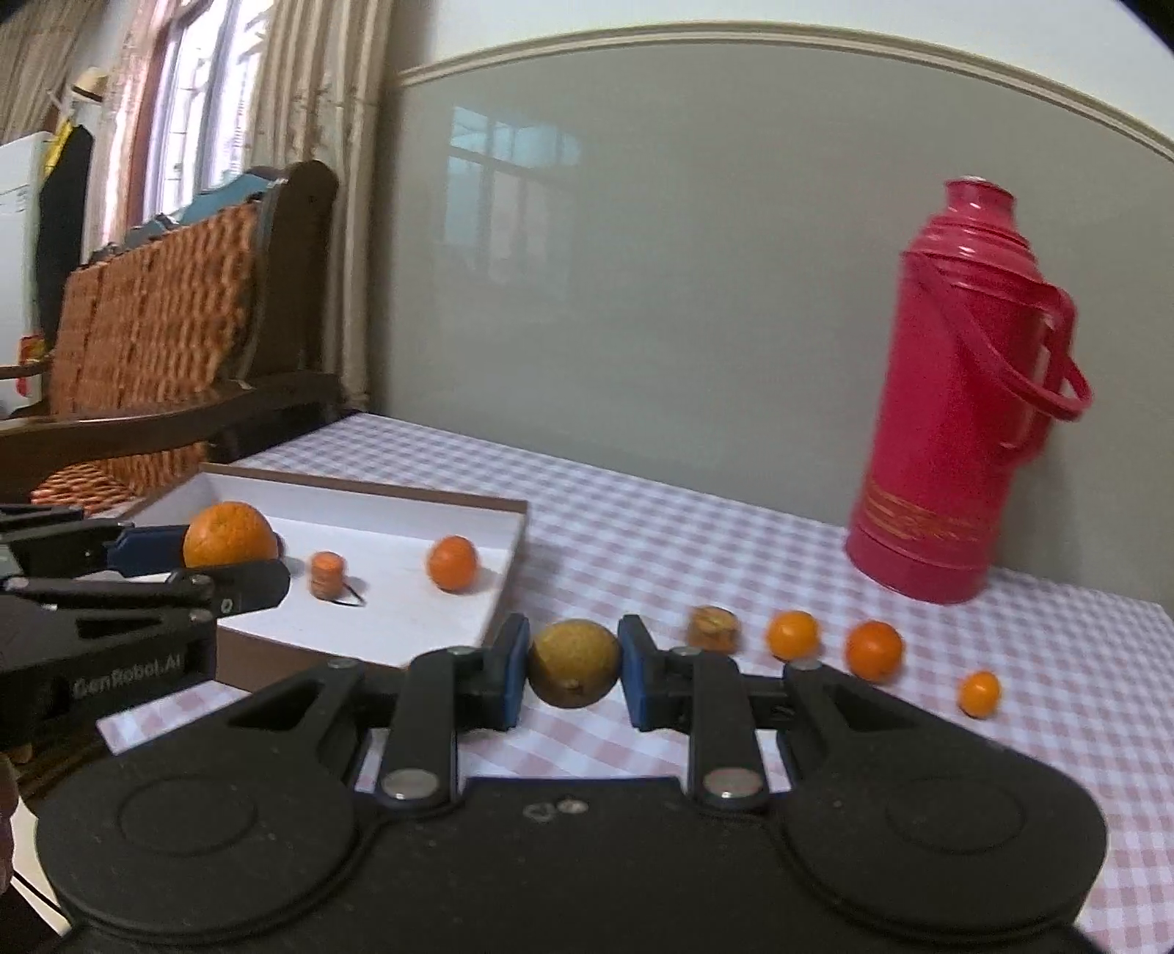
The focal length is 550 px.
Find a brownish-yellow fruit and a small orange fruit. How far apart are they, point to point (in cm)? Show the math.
Brownish-yellow fruit: pixel (574, 663), depth ≈ 12.2 cm
Small orange fruit: pixel (452, 563), depth ≈ 36.5 cm
Gap across the image ≈ 8.3 cm
Depth gap = 36.5 - 12.2 = 24.3 cm
Distance = √(gap across the image² + depth gap²) = √(8.3² + 24.3²) = 25.7 cm
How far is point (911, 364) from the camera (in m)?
0.381
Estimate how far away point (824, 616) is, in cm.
37.8
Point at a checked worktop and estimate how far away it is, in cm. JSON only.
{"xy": [661, 529], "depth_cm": 50.0}
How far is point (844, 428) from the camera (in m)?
0.533
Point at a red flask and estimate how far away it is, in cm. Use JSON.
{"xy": [962, 412], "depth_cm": 34.7}
